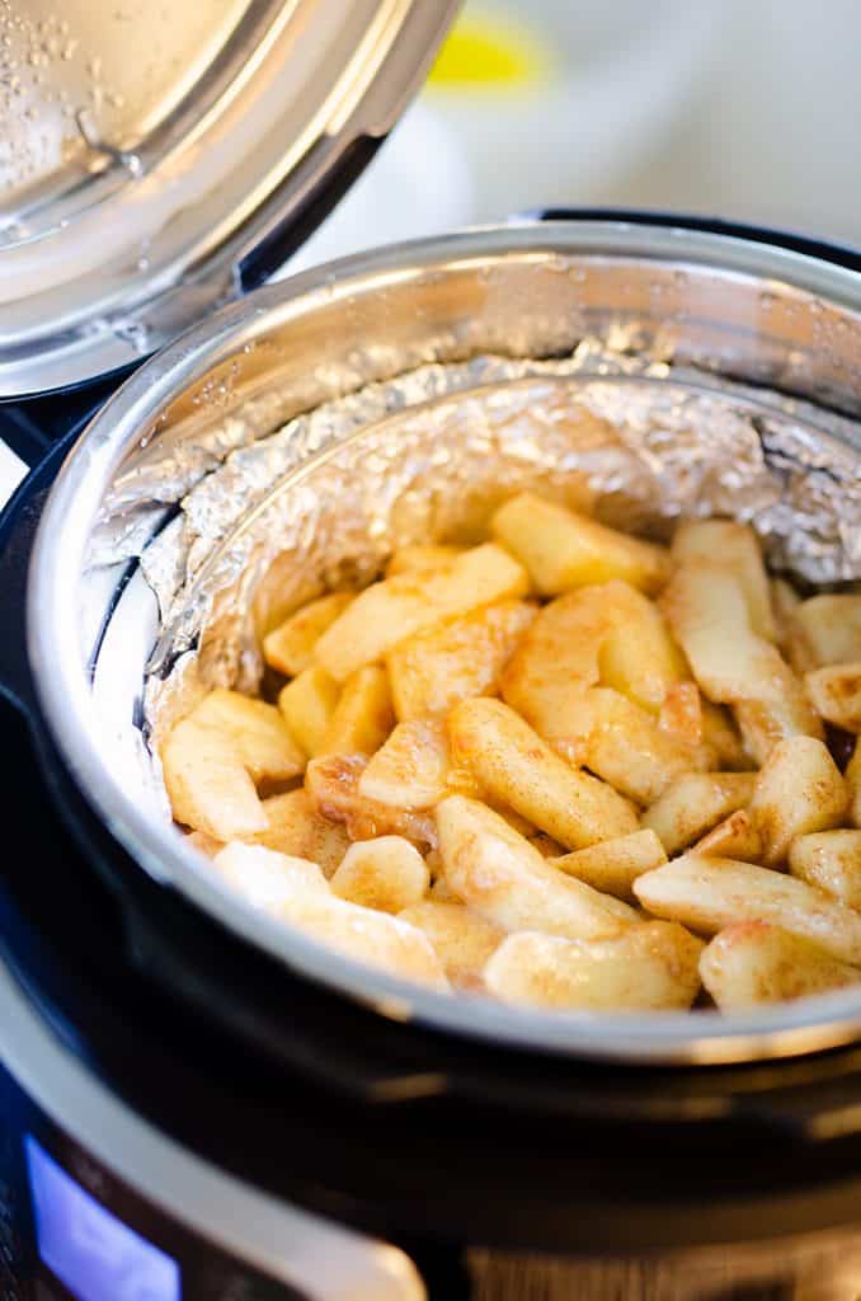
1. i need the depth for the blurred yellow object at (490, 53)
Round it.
I'd say 1.32 m.
